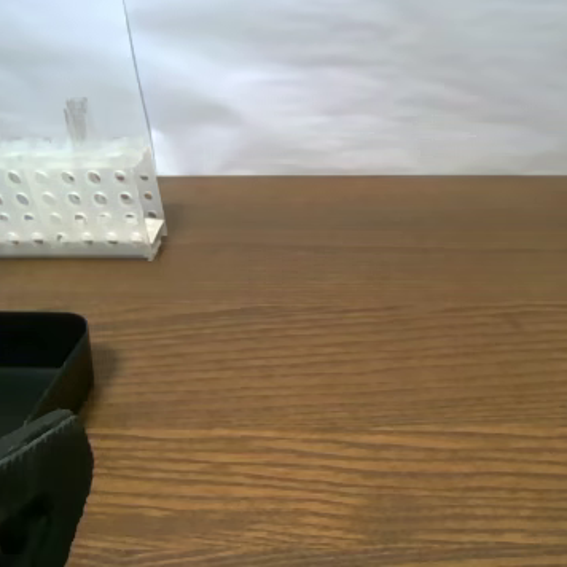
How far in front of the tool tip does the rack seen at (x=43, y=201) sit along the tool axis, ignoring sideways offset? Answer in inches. The rack seen at (x=43, y=201) is 12.5 in ahead.
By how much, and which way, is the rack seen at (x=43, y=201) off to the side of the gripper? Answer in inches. Close to 10.7 in left.
